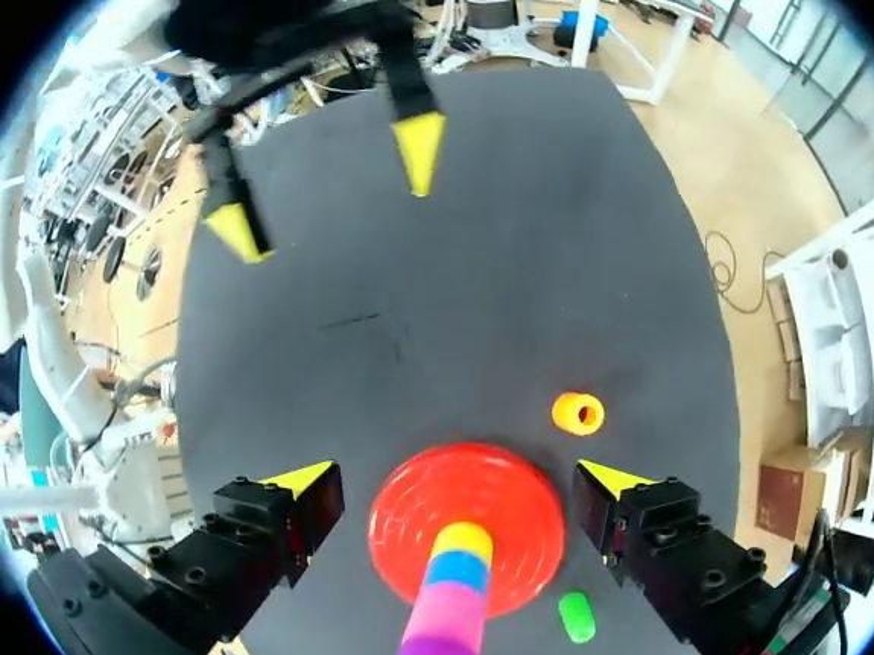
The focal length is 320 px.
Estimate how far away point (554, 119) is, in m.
0.295
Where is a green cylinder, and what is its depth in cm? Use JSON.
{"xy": [575, 616], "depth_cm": 20.4}
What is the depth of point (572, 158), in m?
0.287
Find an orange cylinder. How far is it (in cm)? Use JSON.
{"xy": [579, 411], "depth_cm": 22.7}
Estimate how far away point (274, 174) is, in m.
0.329
